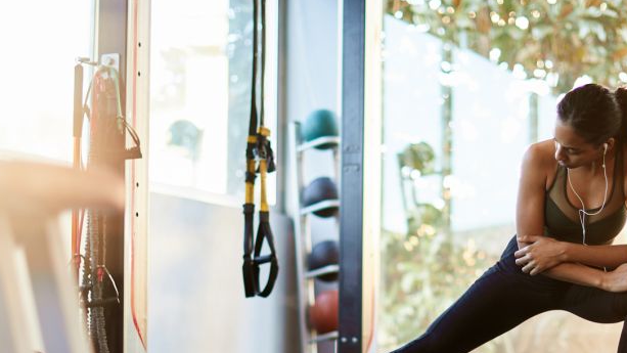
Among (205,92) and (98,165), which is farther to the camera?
(205,92)

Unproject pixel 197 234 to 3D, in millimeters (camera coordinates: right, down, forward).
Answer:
(-524, 265, 5963)

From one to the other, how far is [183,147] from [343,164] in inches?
38.1

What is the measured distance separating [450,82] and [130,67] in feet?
8.64

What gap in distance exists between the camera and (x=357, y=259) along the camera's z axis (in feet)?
17.3

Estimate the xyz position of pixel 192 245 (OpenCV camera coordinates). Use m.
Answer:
(-0.54, 0.31, 5.92)

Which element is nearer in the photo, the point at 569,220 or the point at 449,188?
the point at 569,220

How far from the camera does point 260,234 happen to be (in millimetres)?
4429

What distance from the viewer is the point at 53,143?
5.29 m

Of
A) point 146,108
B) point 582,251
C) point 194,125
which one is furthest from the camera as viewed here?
point 194,125

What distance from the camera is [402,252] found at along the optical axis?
673cm

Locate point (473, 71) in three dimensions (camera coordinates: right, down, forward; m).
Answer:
(0.82, -0.54, 6.68)

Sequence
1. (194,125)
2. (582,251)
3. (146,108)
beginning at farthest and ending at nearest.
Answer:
1. (194,125)
2. (146,108)
3. (582,251)

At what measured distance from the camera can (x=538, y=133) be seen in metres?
6.50

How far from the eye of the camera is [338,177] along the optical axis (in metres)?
6.56

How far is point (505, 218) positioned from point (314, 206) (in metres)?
1.00

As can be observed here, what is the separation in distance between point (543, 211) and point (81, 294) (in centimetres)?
152

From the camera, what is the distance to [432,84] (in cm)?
674

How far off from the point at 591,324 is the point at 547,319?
0.23 meters

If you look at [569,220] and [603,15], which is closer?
[569,220]

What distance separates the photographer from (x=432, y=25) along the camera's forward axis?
6800mm

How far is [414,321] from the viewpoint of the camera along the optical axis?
6.73 m

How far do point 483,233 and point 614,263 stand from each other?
2952 mm
